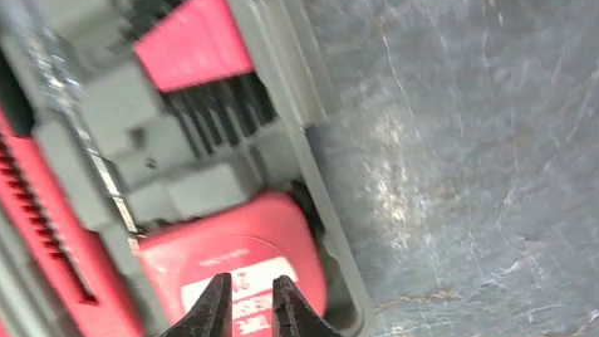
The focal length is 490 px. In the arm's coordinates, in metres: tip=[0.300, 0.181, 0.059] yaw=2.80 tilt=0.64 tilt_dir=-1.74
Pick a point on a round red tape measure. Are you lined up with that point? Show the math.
Round red tape measure: at (191, 255)
Going straight down, the gripper lands at: (258, 264)
Offset right in the image: about -0.023 m
Offset up in the image: about 0.002 m
Image right, in the arm's axes = (cos(yaw), sin(yaw)) = (cos(2.80), sin(2.80)) = (-0.942, 0.335)
Image up, in the arm's axes = (-sin(yaw), cos(yaw)) = (-0.335, -0.942)
Move = offset right * image right + offset up * image up = -0.023 * (-0.942, 0.335) + 0.002 * (-0.335, -0.942) = (0.021, -0.010) m
Target = tip + move = (0.300, 0.181) + (0.021, -0.010) = (0.321, 0.171) m
Distance to move = sqrt(0.021^2 + (-0.010)^2) = 0.023 m
Lined up (within 0.02 m)? 0.023 >= 0.02, so no
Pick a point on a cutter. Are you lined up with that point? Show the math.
Cutter: at (21, 177)
Going straight down, the gripper lands at: (258, 264)
Offset right in the image: about -0.088 m
Offset up in the image: about 0.028 m
Image right, in the arm's axes = (cos(yaw), sin(yaw)) = (cos(2.80), sin(2.80)) = (-0.942, 0.335)
Image up, in the arm's axes = (-sin(yaw), cos(yaw)) = (-0.335, -0.942)
Move = offset right * image right + offset up * image up = -0.088 * (-0.942, 0.335) + 0.028 * (-0.335, -0.942) = (0.074, -0.056) m
Target = tip + move = (0.300, 0.181) + (0.074, -0.056) = (0.374, 0.125) m
Distance to move = sqrt(0.074^2 + (-0.056)^2) = 0.093 m
Lined up (within 0.02 m)? 0.093 >= 0.02, so no
